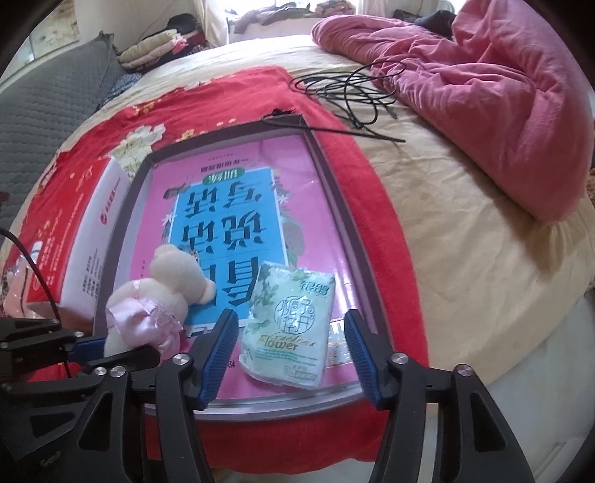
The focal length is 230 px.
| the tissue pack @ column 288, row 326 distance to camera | 13.3 cm |
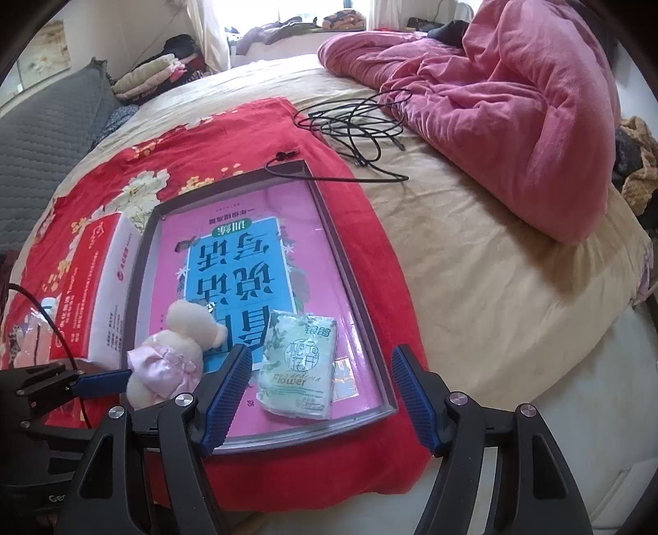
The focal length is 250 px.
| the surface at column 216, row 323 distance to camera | 20.4 cm |
